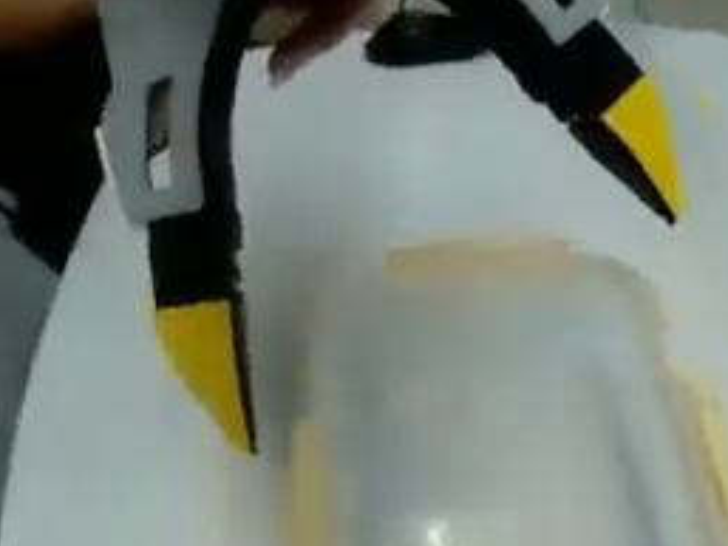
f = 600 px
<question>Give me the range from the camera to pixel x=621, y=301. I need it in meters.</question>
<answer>0.265 m</answer>
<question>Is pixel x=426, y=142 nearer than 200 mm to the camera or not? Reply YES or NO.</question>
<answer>NO</answer>
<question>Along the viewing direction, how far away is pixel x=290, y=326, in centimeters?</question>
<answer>28.0 cm</answer>
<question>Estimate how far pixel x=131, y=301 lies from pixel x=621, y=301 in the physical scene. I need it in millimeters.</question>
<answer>254 mm</answer>
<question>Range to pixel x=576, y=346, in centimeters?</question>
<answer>24.8 cm</answer>
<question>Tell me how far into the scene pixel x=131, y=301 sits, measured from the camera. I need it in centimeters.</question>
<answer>31.6 cm</answer>
